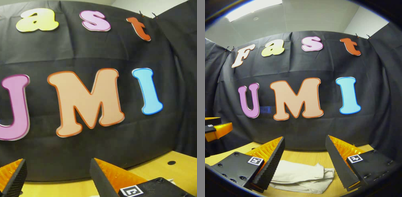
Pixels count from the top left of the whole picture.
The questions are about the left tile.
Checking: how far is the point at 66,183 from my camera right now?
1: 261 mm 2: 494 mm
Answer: 2
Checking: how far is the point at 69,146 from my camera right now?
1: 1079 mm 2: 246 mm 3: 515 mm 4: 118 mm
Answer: 3
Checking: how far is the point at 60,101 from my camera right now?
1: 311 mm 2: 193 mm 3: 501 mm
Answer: 3
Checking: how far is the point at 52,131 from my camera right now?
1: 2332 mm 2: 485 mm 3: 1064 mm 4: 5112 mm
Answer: 2
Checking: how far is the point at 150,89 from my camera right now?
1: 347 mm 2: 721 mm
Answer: 2
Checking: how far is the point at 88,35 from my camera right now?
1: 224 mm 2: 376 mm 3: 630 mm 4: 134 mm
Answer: 3
